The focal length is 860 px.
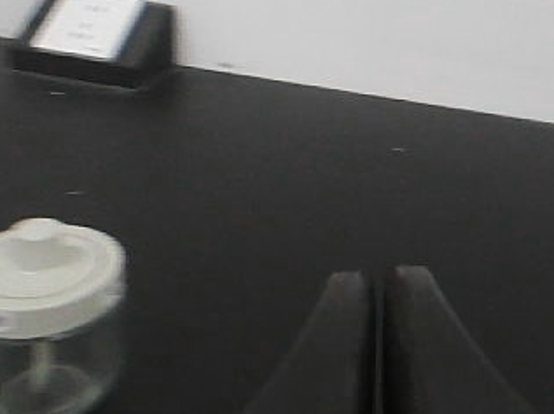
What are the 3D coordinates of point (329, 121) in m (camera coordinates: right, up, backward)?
(0.051, 0.084, -0.847)

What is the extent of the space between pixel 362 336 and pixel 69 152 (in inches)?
27.41

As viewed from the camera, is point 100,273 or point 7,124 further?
point 7,124

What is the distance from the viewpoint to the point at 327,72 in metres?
0.93

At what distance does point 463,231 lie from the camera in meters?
0.67

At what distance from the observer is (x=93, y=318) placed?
0.45 meters

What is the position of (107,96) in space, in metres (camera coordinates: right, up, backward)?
(-0.169, 0.111, -0.880)

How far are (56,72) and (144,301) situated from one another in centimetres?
42.1

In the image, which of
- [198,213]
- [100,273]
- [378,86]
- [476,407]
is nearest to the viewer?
[476,407]

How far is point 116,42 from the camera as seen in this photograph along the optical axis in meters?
0.91

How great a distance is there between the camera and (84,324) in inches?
17.62

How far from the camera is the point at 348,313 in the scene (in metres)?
0.11

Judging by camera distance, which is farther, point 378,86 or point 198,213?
point 378,86

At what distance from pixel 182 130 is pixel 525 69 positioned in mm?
349

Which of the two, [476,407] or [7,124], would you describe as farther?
[7,124]

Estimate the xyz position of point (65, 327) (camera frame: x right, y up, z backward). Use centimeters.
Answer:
(-10.1, -5.7, -44.2)

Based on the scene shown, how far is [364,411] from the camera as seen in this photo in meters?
0.09

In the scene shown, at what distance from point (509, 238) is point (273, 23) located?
0.39m

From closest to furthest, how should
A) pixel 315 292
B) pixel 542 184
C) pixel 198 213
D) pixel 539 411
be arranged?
1. pixel 539 411
2. pixel 315 292
3. pixel 198 213
4. pixel 542 184

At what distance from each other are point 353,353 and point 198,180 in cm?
63.9

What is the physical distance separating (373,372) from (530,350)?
472 millimetres

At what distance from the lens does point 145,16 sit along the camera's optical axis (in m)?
0.93

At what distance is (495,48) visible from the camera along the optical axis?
854 mm
